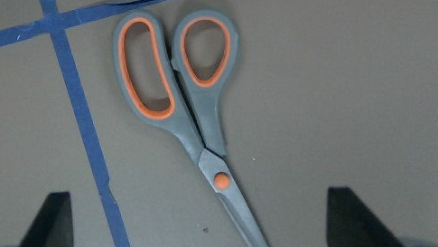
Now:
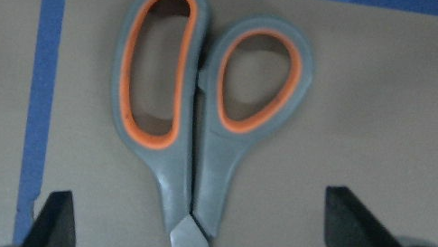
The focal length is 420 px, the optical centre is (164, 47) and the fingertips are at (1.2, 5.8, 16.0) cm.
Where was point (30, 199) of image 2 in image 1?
[105, 184]
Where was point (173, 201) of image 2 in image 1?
[191, 144]
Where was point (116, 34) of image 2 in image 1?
[111, 61]
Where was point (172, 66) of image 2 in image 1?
[153, 65]
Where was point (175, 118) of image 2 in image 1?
[169, 94]
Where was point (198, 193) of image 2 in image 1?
[203, 132]
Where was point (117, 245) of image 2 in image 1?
[171, 188]
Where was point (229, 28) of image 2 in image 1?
[176, 27]
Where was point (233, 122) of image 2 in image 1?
[205, 81]
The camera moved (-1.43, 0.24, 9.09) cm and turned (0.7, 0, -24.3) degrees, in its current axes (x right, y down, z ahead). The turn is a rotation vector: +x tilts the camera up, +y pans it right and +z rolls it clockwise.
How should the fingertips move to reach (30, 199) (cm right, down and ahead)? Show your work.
Match in image 1: (105, 184)
Lens distortion: small
Without the rotation = (105, 184) rotated by (-0.7, 0, 24.3) degrees = (52, 153)
Disparity in y = 153 - 199 = -46 px
Pixels from centre = 153 - 47 = 106 px
Depth = (focal length * move down - pixels from centre * move ahead) / disparity = (420 * 0.24 - 106 * 9.09) / (-46) = (100.8 - 963.54) / (-46) = -862.74 / (-46) = 18.8 cm
Right of the camera = (x - centre x) * depth / focal length = (30 - 164) * 18.8 / 420 = -6.0 cm
Down from the camera = (y - centre y) * depth / focal length = (199 - 47) * 18.8 / 420 = 6.8 cm
From the fingertips = (right, down, depth) - fingertips = (-6.0, 6.8, 18.8) - (1.2, 5.8, 16.0) = (-7.2, 1.0, 2.8) cm
Is that point where the fingertips would close? no
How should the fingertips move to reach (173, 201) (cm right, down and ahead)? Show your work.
Match in image 1: (191, 144)
Lens distortion: small
Without the rotation = (191, 144) rotated by (-0.7, 0, 24.3) degrees = (148, 152)
Disparity in y = 152 - 201 = -49 px
Pixels from centre = 152 - 47 = 105 px
Depth = (focal length * move down - pixels from centre * move ahead) / disparity = (420 * 0.24 - 105 * 9.09) / (-49) = (100.8 - 954.45) / (-49) = -853.65 / (-49) = 17.4 cm
Right of the camera = (x - centre x) * depth / focal length = (173 - 164) * 17.4 / 420 = 0.4 cm
Down from the camera = (y - centre y) * depth / focal length = (201 - 47) * 17.4 / 420 = 6.4 cm
From the fingertips = (right, down, depth) - fingertips = (0.4, 6.4, 17.4) - (1.2, 5.8, 16.0) = (-0.8, 0.6, 1.4) cm
Is that point where the fingertips would close? maybe
